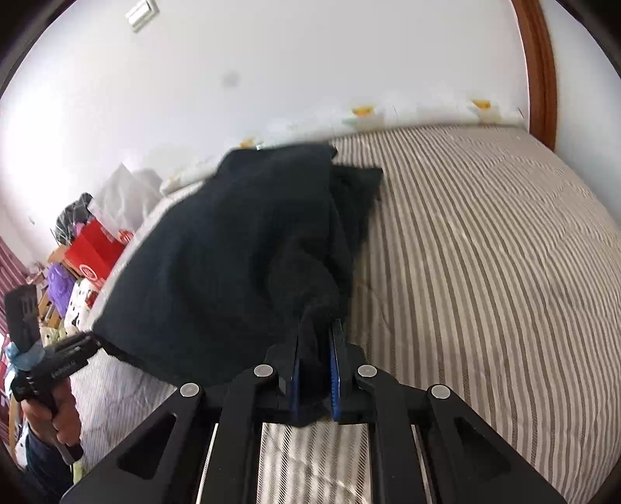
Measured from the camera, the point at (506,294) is 15.7 centimeters away.
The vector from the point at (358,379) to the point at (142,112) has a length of 69.3 centimeters.
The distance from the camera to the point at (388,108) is 36.2 centimeters.
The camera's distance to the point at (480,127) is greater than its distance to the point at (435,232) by 10.7 centimeters.
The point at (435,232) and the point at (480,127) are 31.9 centimeters apart.
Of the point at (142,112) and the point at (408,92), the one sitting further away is the point at (142,112).
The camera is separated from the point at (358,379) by 7.6 centimeters.
